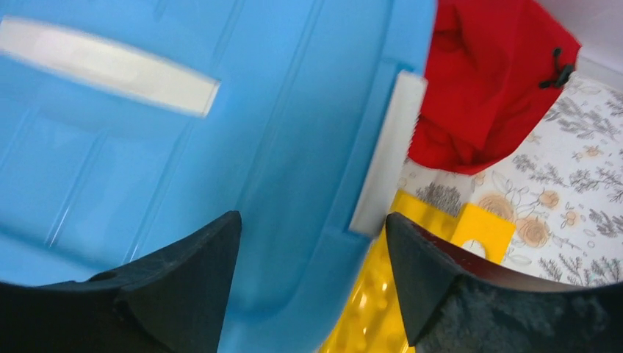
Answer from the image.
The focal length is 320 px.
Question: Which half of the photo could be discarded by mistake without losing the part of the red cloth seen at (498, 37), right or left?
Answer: left

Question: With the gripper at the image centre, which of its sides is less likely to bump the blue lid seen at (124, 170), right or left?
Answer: right

